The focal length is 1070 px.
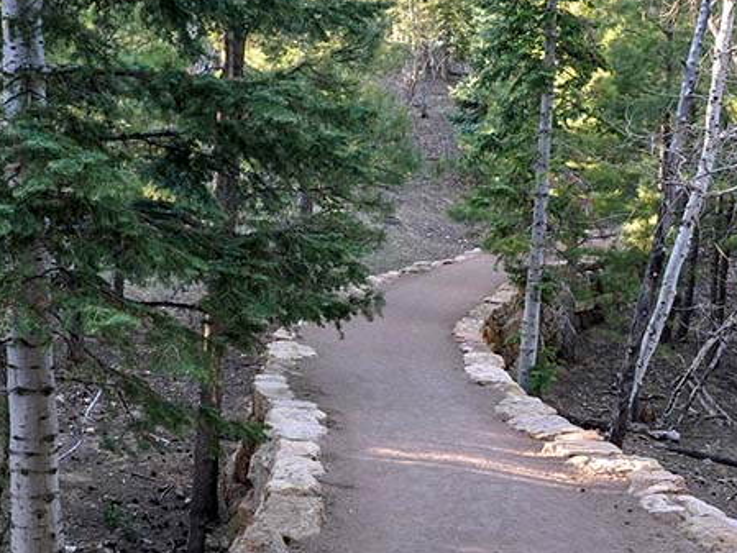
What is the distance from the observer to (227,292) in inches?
264

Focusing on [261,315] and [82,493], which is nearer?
[261,315]

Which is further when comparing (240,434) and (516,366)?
(516,366)

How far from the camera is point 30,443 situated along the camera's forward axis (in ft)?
21.9

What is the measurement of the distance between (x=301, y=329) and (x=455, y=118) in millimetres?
7473

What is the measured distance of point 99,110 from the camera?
22.6 feet

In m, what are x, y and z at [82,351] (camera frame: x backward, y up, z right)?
(-6.34, -0.46, -1.74)

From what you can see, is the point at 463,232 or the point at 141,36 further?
the point at 463,232

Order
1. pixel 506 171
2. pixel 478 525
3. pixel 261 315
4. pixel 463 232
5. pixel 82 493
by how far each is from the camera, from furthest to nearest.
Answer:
pixel 463 232
pixel 506 171
pixel 82 493
pixel 478 525
pixel 261 315

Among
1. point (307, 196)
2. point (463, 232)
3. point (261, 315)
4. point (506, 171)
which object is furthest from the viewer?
point (463, 232)

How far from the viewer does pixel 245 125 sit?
22.0ft

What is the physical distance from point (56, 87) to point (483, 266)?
68.4 ft

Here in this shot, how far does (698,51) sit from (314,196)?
5.20 meters

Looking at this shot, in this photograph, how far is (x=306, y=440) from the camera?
11.2 metres

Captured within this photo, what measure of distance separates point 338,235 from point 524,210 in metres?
9.87

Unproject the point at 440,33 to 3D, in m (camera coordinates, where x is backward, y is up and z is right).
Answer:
(-38.81, 8.55, 2.47)

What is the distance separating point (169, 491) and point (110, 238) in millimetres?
9261

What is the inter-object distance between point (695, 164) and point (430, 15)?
22.4 meters

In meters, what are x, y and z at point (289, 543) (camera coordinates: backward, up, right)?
(-8.46, -2.15, -0.63)

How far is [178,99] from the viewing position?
663 centimetres

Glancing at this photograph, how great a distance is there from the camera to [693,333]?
2374 centimetres

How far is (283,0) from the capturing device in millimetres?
6746

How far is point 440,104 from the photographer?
4347 cm
